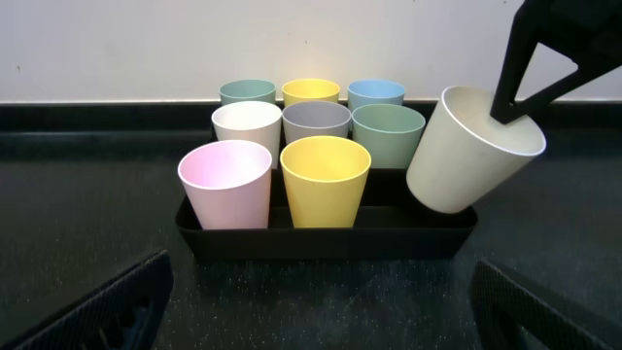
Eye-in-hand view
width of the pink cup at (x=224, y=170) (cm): 7
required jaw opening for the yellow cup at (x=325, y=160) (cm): 6
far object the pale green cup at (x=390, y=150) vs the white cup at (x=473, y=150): pale green cup
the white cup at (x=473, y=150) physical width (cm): 6
